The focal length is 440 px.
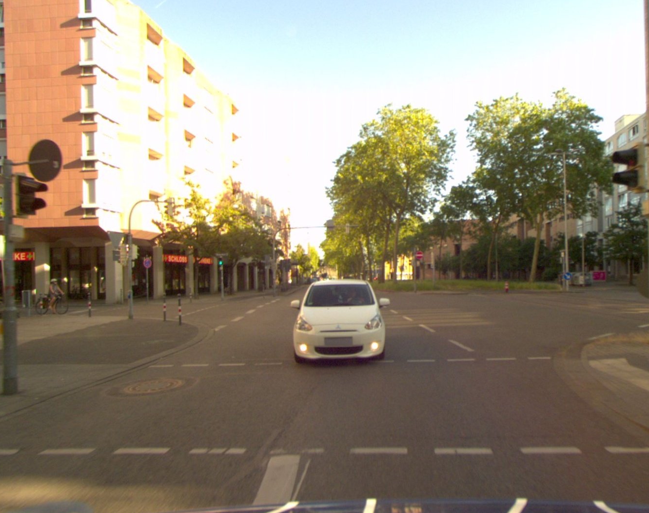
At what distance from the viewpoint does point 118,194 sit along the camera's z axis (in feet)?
103

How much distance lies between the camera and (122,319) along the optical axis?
2023 cm

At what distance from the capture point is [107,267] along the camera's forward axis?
37.8 m

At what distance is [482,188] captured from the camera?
169 feet

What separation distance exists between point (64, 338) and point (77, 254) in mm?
27415

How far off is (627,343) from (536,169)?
32.2 meters

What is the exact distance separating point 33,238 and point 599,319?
33.3 meters

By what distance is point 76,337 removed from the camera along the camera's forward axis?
1430cm

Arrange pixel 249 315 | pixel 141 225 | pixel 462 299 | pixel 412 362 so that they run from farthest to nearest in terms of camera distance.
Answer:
pixel 141 225
pixel 462 299
pixel 249 315
pixel 412 362

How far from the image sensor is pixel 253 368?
845cm

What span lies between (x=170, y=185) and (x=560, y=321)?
31.3 m

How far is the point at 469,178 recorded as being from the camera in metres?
56.1

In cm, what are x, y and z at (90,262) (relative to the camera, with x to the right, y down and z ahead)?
(-2061, 64, 4272)

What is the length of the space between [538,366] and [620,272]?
61796 mm

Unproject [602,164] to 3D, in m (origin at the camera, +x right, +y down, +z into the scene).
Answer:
(23.59, -7.76, 35.34)

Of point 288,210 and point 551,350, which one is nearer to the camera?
point 551,350

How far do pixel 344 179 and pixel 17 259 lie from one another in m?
26.2

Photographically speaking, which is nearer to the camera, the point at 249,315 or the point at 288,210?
the point at 249,315

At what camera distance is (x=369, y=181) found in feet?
139

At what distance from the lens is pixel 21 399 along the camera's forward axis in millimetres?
7042

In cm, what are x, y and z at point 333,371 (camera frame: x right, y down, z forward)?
(22, 203, 772)

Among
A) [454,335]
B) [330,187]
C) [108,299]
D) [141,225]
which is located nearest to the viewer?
[454,335]

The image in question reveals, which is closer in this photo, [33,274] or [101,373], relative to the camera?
[101,373]
